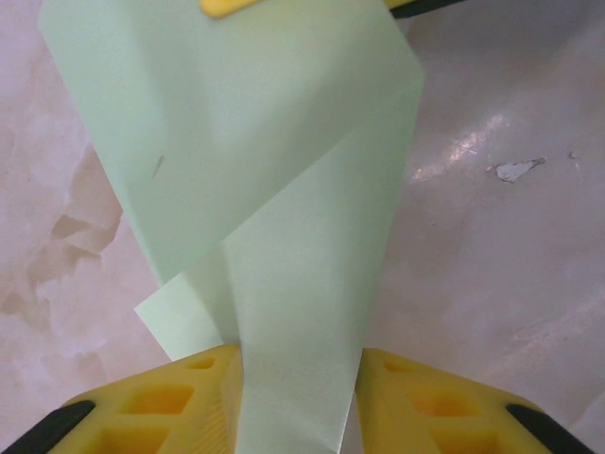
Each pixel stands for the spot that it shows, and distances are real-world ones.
range the point at (x=302, y=294) to the point at (x=367, y=350) = 0.8 inches
greater camera distance (the point at (x=400, y=378), the point at (x=173, y=300)) = the point at (x=173, y=300)
viewer distance to the point at (x=440, y=125) = 4.1 inches
range to the point at (x=480, y=78) = 4.0 inches
